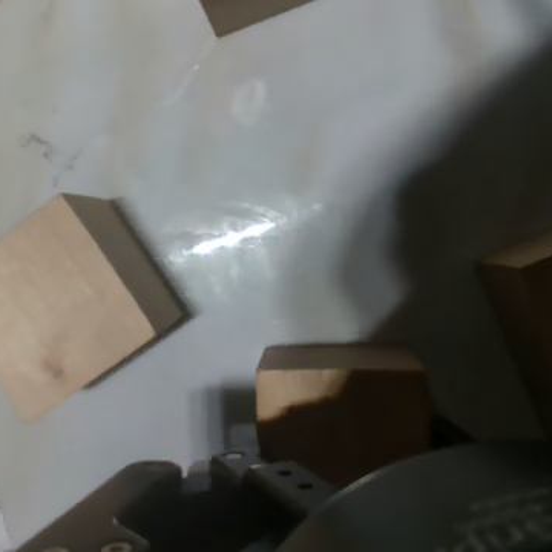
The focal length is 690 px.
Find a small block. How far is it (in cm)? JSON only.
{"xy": [342, 407], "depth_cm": 18.4}
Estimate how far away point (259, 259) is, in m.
0.244
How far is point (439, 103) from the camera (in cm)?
23.3
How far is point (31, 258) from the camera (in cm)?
20.1
